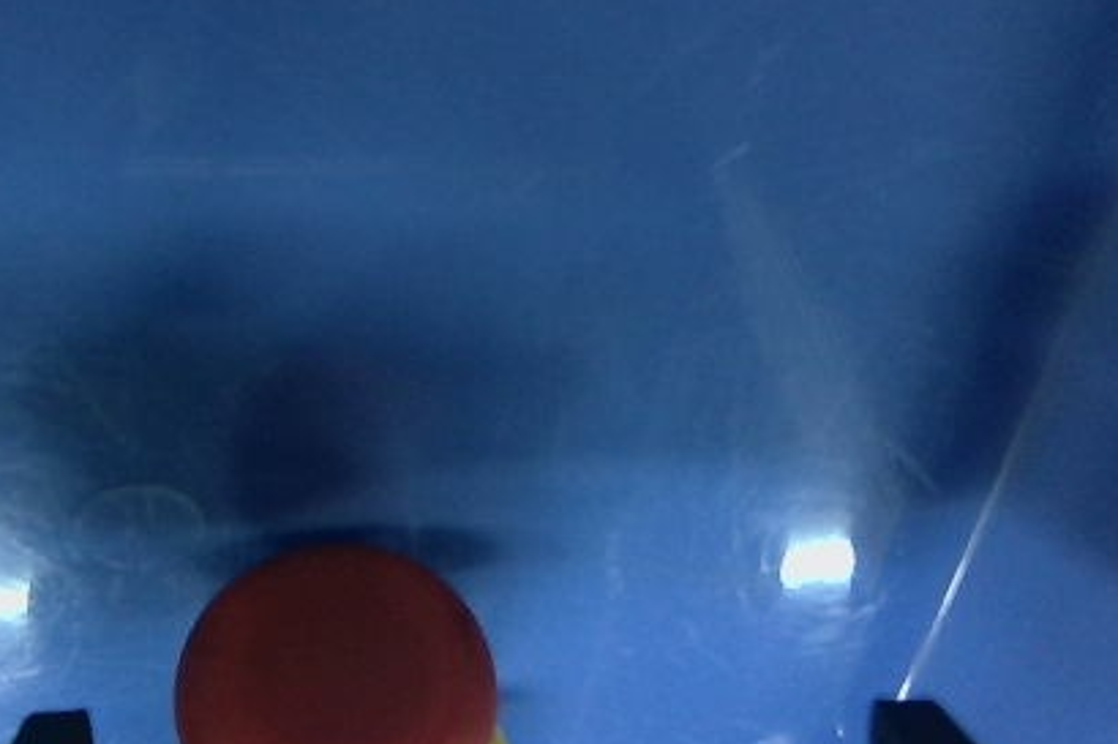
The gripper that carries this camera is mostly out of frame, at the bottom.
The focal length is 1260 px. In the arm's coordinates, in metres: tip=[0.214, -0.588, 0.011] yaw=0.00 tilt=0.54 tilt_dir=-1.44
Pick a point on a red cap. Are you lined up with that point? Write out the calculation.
Red cap: pixel (334, 688)
Going straight down, the gripper lands at: (449, 595)
Offset right in the image ≈ -0.017 m
Offset up in the image ≈ 0.014 m (measured in the arm's xy plane; from this camera angle, the point appears below the landing spot)
Image right, in the arm's axes = (cos(yaw), sin(yaw)) = (cos(0.00), sin(0.00)) = (1.000, 0.000)
Image up, in the arm's axes = (-sin(yaw), cos(yaw)) = (0.000, 1.000)
Move = offset right × image right + offset up × image up = -0.017 × (1.000, 0.000) + 0.014 × (0.000, 1.000) = (-0.017, 0.014) m
Target = tip + move = (0.214, -0.588) + (-0.017, 0.014) = (0.197, -0.574) m
Length of the move = √((-0.017)² + 0.014²) = 0.022 m
Lined up (within 0.02 m)? 0.022 ≥ 0.02, so no
